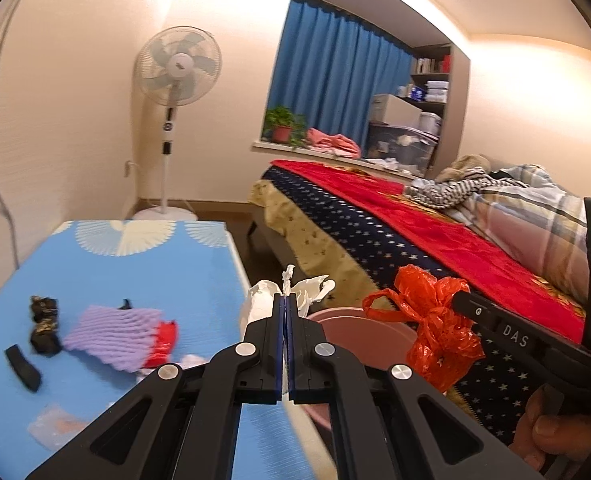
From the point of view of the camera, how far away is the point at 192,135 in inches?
51.66

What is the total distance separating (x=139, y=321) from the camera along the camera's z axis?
222 mm

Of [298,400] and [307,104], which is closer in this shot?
[298,400]

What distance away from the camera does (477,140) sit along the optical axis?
199.4 centimetres

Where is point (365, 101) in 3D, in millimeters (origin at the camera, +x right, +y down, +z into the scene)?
(754, -1461, 2246)

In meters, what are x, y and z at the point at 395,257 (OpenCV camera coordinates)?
(0.182, 0.031, 0.423)

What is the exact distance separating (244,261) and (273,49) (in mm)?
1342

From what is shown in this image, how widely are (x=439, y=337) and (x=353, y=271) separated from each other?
34.2cm

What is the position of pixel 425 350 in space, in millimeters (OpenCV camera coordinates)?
(109, 92, 171)

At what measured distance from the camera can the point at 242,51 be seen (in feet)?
3.88

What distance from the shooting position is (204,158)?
1412 millimetres

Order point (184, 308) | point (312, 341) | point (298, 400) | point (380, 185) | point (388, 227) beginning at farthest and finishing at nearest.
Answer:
point (380, 185) > point (388, 227) > point (184, 308) > point (312, 341) > point (298, 400)

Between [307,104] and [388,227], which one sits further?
[307,104]

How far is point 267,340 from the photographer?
8.7 cm

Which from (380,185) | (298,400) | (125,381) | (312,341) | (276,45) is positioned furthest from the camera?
(276,45)

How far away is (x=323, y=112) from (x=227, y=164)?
48.13 inches

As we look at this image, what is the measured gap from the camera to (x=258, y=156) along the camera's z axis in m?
1.56

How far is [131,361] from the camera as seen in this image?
18.3 centimetres

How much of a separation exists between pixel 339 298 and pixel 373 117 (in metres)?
2.35

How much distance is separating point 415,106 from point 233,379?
283.3 centimetres

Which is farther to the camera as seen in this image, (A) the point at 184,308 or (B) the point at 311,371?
(A) the point at 184,308

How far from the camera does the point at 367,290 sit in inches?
18.73

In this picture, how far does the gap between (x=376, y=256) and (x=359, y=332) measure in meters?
0.15
